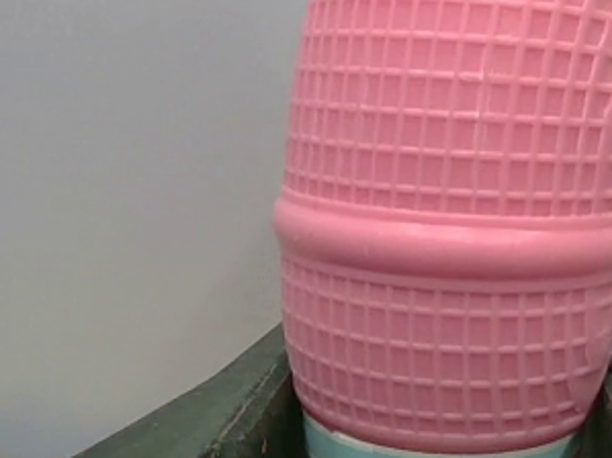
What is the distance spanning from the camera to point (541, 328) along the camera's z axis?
0.096 m

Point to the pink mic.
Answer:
[461, 162]

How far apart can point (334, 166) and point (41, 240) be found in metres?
0.592

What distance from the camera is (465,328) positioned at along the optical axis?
0.095 m

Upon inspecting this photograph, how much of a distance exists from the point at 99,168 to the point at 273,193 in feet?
0.395

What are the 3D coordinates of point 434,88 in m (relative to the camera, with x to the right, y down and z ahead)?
(0.014, -0.015, 0.093)

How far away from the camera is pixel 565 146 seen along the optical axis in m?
0.094

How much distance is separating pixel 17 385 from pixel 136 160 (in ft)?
0.678

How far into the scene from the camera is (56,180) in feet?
2.113

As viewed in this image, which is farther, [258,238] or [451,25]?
[258,238]

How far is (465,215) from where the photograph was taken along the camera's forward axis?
0.093 meters

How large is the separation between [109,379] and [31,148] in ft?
0.569

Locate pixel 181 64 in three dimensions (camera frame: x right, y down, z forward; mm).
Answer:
(-76, -106, 588)

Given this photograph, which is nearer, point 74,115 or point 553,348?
point 553,348

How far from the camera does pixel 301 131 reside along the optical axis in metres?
0.105

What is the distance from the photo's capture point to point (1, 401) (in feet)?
2.353

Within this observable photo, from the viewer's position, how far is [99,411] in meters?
0.694
